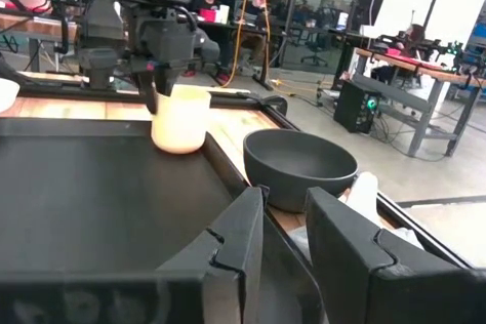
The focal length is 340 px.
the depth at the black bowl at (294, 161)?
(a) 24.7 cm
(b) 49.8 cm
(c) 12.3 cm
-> b
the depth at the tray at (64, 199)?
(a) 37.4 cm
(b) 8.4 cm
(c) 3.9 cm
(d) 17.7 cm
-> a
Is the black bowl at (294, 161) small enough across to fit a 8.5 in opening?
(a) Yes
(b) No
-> a
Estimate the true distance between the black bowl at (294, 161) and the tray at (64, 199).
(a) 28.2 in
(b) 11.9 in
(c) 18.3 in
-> b
